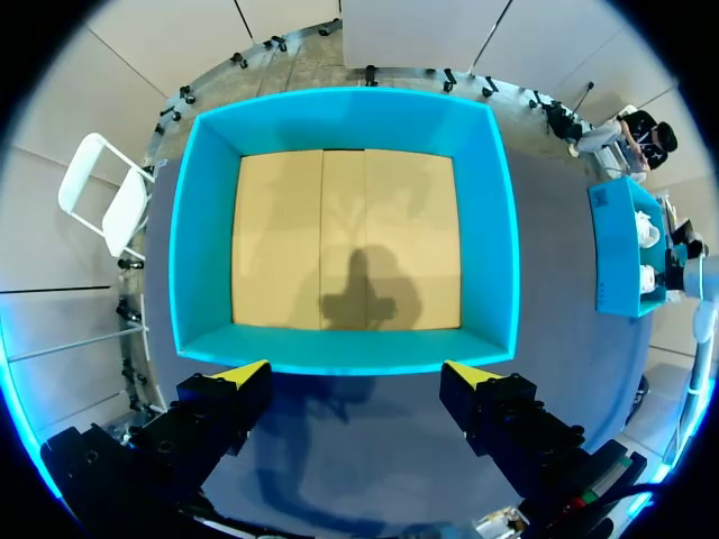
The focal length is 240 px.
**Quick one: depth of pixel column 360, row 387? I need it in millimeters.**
Estimated at 343 millimeters.

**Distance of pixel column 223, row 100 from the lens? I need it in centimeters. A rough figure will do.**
The camera is 112 centimeters from pixel column 223, row 100.

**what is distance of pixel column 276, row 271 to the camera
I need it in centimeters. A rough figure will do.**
It's about 34 centimeters away.

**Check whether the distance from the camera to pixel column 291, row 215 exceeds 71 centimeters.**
no

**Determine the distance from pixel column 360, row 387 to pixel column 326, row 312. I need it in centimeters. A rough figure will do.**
Approximately 13 centimeters.

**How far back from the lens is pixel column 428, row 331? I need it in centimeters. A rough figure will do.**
33 centimeters or so.

